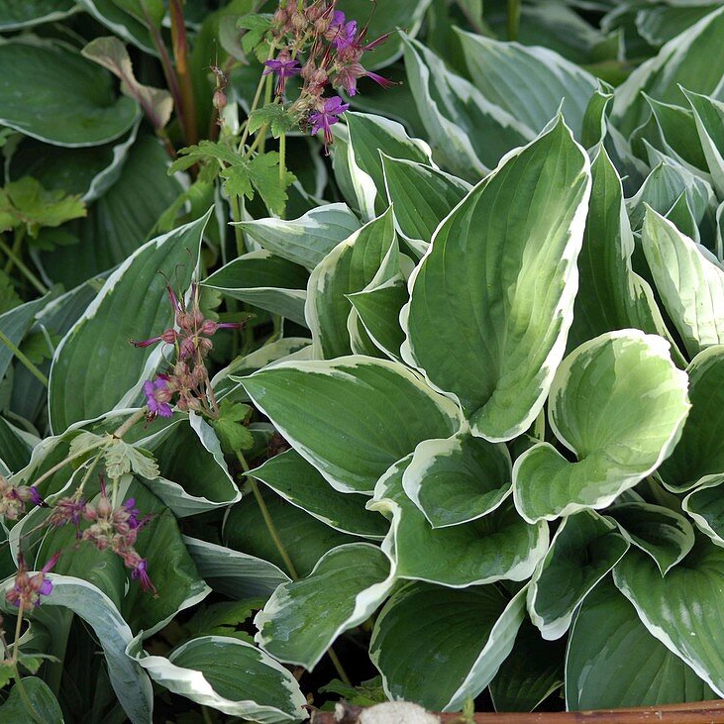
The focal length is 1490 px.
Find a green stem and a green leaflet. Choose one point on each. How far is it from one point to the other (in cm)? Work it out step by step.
Green stem: at (12, 348), depth ≈ 84.6 cm
Green leaflet: at (501, 287), depth ≈ 76.2 cm
Offset in the image plane ≈ 28.0 cm
Depth offset = 84.6 - 76.2 = 8.4 cm
Straight-line distance = sqrt(offset in the image plane^2 + depth offset^2) = sqrt(28.0^2 + 8.4^2) = 29.2 cm
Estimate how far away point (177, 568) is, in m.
0.770
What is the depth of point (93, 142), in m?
0.993
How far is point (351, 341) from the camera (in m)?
0.793
